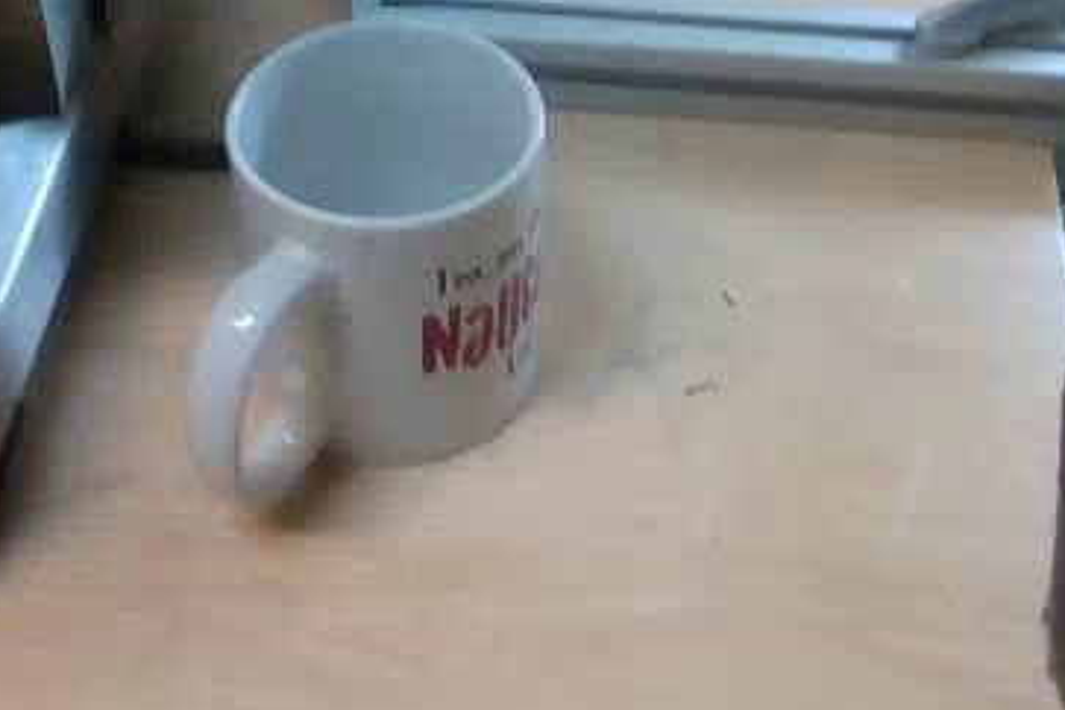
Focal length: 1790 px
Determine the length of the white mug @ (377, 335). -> About 118 mm.
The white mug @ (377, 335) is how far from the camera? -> About 450 mm.
